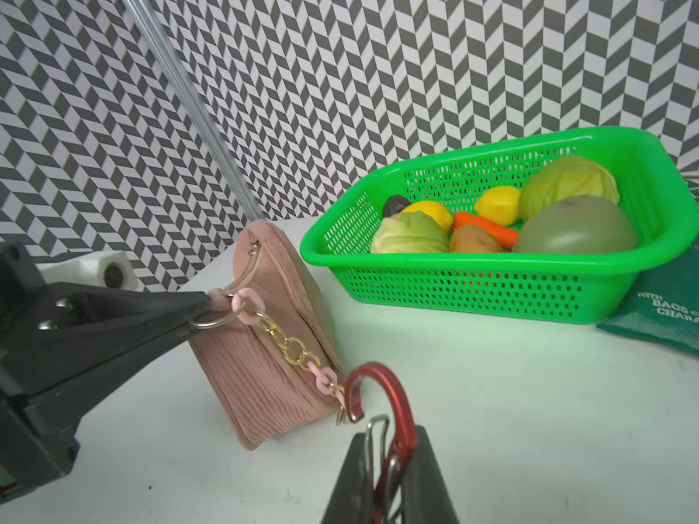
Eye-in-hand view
The front-to-back separation from the dark green crisp packet at <696, 295> back to the spot at <627, 70> is 15 centimetres.
Along the camera's viewing axis, the spot at <382, 348> is 32 centimetres out.
Between the dark green crisp packet at <696, 295> and the spot at <436, 97>, the distance is 41 centimetres.
